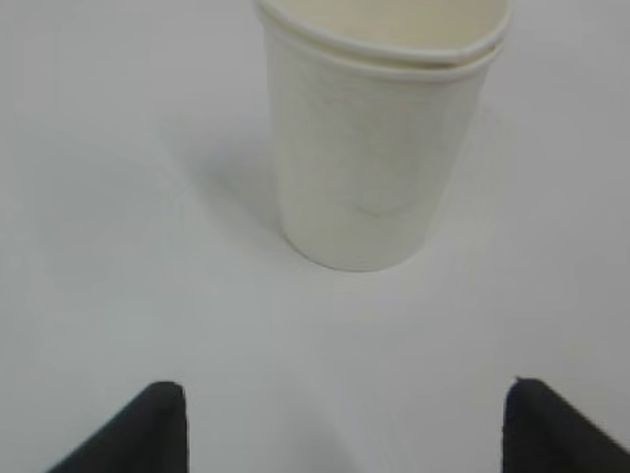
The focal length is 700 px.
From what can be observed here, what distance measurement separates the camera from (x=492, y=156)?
27.9cm

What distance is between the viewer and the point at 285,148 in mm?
208

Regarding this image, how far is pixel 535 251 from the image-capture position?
24.1 cm

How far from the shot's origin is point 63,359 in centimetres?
19.9

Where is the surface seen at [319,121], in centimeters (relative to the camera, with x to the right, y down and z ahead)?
(0.1, -3.1, 18.7)

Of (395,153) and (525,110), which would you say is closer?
(395,153)

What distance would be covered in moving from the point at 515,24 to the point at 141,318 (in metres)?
0.254

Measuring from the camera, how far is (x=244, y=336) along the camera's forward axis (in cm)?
20.8

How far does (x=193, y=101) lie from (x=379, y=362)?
148mm

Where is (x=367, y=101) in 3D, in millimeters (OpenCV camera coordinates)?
(13, -34, 176)

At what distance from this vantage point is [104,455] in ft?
0.299

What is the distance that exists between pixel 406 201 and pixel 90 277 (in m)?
0.101

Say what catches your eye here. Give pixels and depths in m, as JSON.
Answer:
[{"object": "cup", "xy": [378, 116], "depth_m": 0.180}]

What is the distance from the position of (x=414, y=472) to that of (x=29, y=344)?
113mm

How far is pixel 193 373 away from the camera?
19.7 centimetres

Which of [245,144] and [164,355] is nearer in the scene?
[164,355]

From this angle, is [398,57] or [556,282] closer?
[398,57]

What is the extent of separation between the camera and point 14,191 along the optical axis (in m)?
0.249
